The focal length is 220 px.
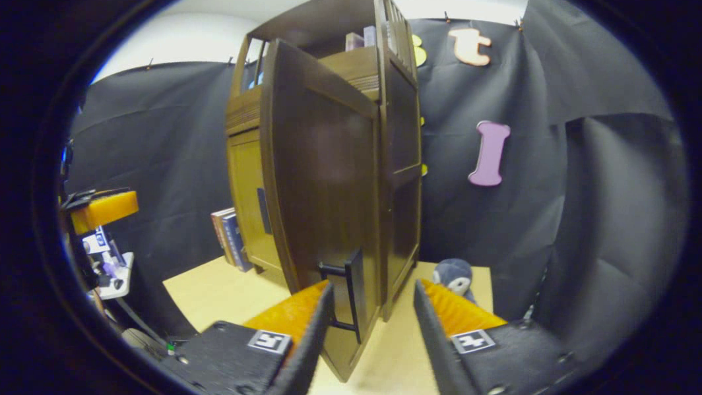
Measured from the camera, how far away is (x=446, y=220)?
0.866 meters

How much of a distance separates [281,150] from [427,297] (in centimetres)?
14.5

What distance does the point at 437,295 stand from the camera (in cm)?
11.5

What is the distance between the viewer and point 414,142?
56.9cm

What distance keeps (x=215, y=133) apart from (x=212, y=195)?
462mm

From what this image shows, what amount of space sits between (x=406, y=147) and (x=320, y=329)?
1.614 feet

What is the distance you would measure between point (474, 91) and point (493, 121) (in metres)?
0.171

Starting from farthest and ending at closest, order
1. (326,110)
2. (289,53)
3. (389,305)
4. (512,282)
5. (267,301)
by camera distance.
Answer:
1. (512,282)
2. (267,301)
3. (389,305)
4. (326,110)
5. (289,53)

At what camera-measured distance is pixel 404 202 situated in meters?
0.515

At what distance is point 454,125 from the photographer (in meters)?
0.752

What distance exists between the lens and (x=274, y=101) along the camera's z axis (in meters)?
0.120

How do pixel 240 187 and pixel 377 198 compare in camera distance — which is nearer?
pixel 377 198

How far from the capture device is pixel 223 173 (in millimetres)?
1148

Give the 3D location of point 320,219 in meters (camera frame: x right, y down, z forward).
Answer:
(-0.027, 0.023, 0.187)

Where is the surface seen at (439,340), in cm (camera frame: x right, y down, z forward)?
(3.7, 7.2, 6.6)

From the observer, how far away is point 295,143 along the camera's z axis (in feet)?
0.480

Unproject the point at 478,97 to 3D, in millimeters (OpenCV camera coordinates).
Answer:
(526, -492, 673)

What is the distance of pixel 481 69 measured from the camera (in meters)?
0.624

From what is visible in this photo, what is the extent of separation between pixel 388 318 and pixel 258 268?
1.879ft

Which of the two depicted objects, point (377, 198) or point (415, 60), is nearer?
point (377, 198)

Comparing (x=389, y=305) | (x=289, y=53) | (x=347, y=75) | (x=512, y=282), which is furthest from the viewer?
(x=512, y=282)

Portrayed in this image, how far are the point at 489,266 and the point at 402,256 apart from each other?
0.612 metres

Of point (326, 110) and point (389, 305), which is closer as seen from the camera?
point (326, 110)
